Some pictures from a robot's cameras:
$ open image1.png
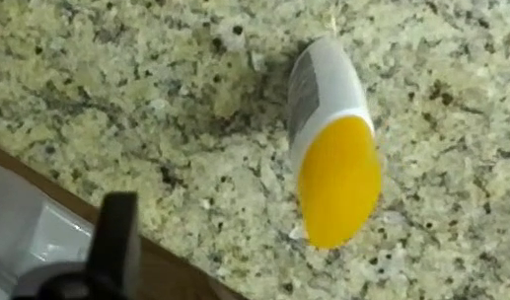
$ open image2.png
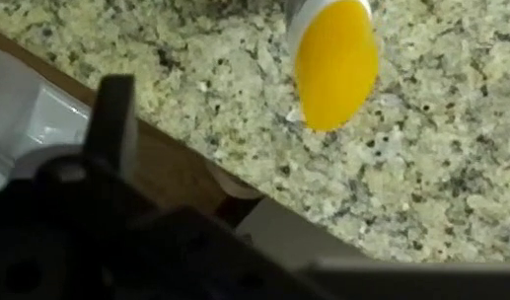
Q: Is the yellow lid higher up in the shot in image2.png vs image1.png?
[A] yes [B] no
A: [A] yes
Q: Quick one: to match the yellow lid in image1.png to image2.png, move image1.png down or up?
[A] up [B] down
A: [A] up
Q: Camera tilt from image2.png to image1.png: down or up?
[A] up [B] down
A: [A] up
